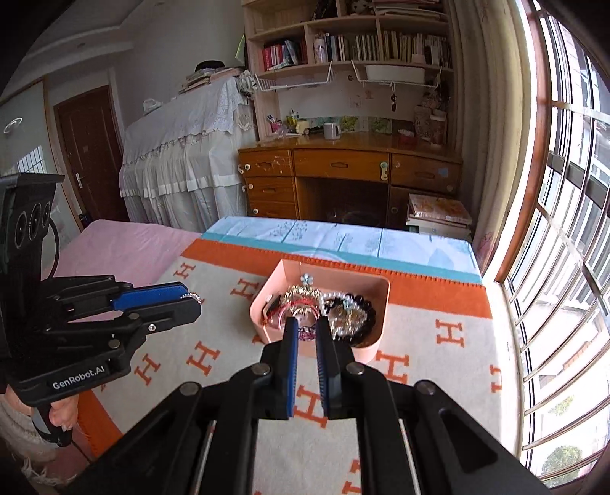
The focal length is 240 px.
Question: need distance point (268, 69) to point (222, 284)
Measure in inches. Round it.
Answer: 56

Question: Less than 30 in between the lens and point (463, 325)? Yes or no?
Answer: Yes

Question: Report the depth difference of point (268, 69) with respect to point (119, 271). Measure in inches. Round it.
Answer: 14

